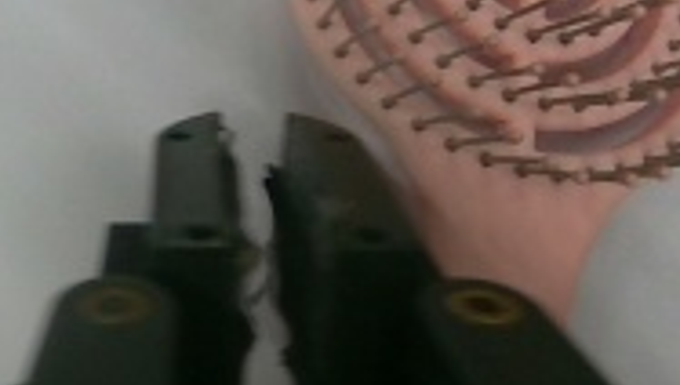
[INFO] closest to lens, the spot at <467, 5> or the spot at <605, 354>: the spot at <467, 5>
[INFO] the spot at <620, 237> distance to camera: 5.5 in
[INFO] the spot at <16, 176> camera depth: 4.7 in
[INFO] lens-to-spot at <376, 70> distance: 4.2 in
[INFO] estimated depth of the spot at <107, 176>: 4.8 in
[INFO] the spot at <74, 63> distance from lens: 4.8 in
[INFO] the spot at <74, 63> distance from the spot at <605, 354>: 3.8 in
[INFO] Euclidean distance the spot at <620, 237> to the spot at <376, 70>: 2.2 in
